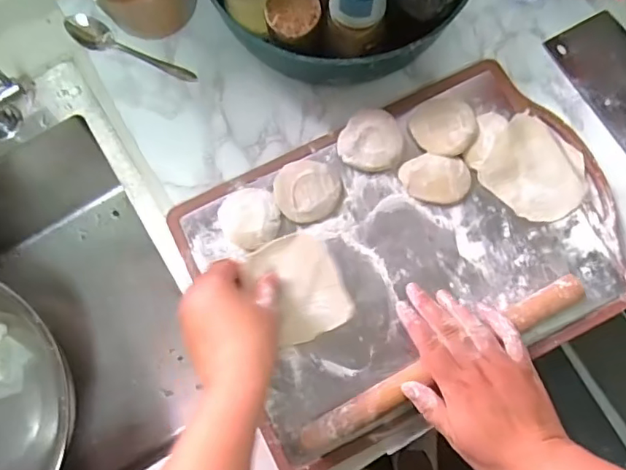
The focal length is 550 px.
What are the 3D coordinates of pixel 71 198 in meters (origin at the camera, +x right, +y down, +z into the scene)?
(-0.335, -0.050, 0.759)

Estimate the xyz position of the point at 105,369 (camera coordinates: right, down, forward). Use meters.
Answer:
(-0.284, 0.184, 0.748)

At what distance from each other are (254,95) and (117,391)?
17.57 inches

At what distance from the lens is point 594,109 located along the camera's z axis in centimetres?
57.9

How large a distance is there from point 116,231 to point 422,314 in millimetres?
466

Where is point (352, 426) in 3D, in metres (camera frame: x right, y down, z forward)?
(0.035, 0.167, 0.476)

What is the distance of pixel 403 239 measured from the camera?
536 mm

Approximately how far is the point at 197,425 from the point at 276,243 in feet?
0.688

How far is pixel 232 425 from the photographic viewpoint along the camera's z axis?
1.202ft

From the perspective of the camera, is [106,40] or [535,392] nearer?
[535,392]

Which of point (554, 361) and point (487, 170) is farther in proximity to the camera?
point (554, 361)

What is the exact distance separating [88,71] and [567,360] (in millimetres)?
1189

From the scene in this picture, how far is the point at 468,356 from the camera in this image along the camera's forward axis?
468 mm

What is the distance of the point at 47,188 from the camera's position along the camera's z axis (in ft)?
2.417

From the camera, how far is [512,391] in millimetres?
450

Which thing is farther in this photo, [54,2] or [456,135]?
[54,2]

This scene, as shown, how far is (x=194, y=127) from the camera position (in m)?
0.580

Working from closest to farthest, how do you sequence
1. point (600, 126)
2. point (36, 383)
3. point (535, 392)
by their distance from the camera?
point (535, 392), point (600, 126), point (36, 383)

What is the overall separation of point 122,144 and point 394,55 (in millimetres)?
292

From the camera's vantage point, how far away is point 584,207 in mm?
543

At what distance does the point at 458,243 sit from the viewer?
0.535m

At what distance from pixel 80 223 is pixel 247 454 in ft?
1.622

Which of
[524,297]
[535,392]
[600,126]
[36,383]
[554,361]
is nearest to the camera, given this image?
[535,392]
